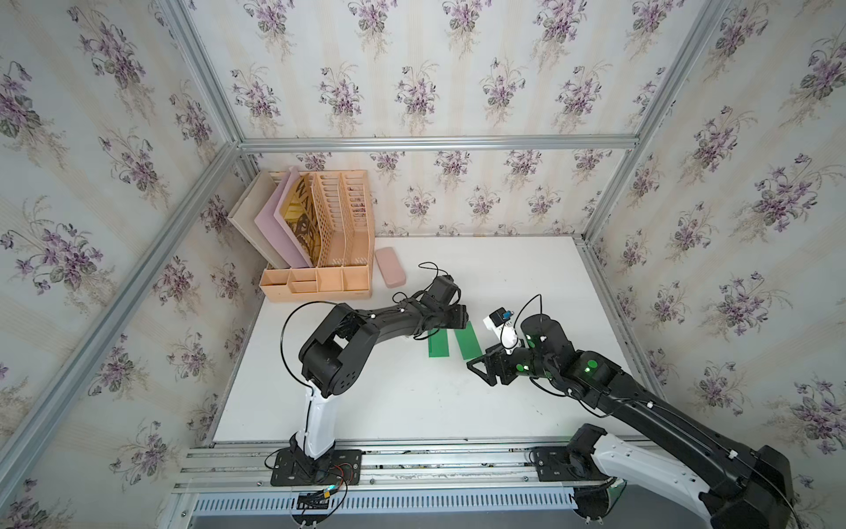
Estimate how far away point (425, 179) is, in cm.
110.0
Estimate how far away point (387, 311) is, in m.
0.625
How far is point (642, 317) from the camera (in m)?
1.005
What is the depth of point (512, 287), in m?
1.085
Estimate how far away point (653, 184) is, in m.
0.955
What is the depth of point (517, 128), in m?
0.974
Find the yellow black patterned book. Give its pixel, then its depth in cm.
(299, 211), 100.0 cm
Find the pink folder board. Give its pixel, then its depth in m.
(270, 215), 0.869 m
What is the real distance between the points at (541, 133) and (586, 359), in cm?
71.5
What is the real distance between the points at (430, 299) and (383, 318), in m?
0.203
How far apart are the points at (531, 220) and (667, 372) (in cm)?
64.0
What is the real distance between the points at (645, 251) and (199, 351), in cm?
129.4
